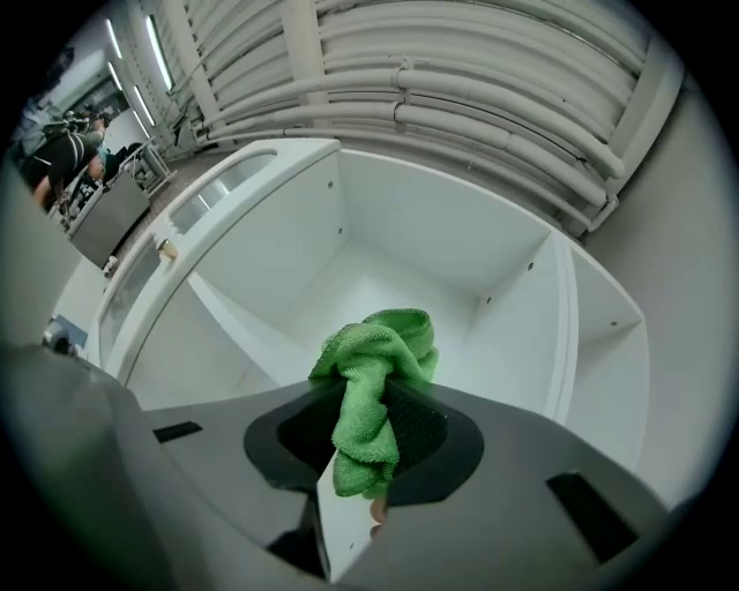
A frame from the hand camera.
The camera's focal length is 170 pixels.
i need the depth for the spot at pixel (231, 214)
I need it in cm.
Estimated at 17.8 cm.
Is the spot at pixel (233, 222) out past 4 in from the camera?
yes
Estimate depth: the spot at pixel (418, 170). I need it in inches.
That's 9.3 in.
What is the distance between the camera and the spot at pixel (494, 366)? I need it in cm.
Roughly 22.1 cm from the viewpoint.
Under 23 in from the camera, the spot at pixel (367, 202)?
yes
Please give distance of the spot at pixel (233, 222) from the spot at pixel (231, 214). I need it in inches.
0.5 in or so.
